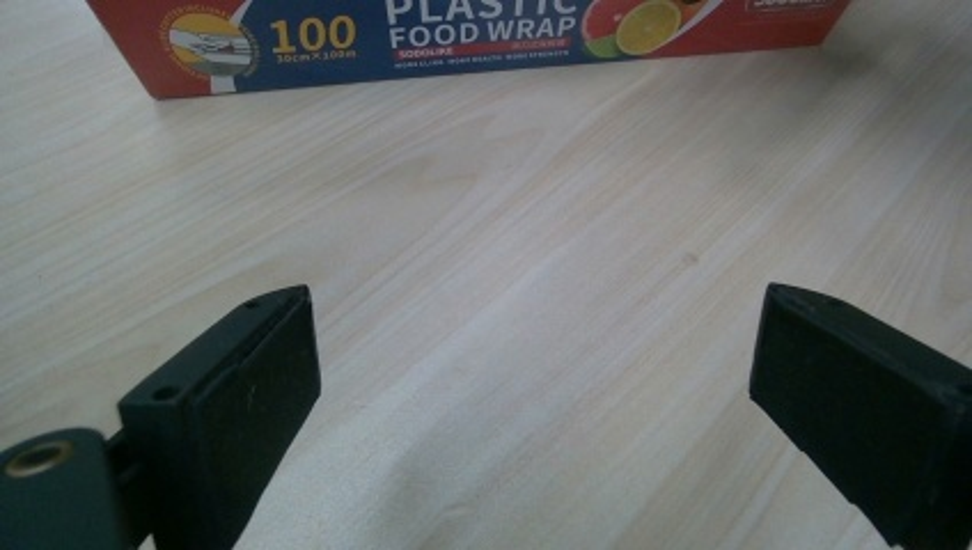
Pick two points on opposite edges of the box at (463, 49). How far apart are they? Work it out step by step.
Actual size: about 30.3 cm
Endpoints: (120, 49), (764, 49)
Apparent size = 764 - 120 = 644 px
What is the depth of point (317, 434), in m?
0.157
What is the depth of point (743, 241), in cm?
20.0
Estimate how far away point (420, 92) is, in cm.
23.2
